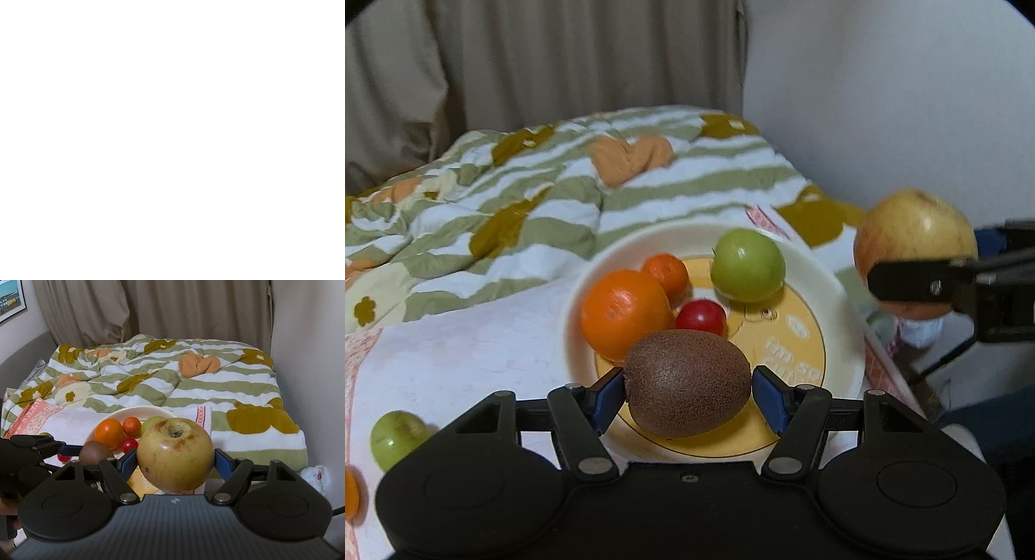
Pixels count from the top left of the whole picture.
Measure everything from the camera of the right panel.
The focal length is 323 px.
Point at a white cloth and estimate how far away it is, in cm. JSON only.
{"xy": [453, 357], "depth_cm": 20.8}
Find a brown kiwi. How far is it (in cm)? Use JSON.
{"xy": [687, 385], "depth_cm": 13.1}
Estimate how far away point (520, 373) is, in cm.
20.6
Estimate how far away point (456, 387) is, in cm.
19.3
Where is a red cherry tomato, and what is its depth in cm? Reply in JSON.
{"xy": [701, 317], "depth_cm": 20.6}
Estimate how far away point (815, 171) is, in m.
0.880
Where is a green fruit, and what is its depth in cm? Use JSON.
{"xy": [749, 264], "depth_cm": 21.4}
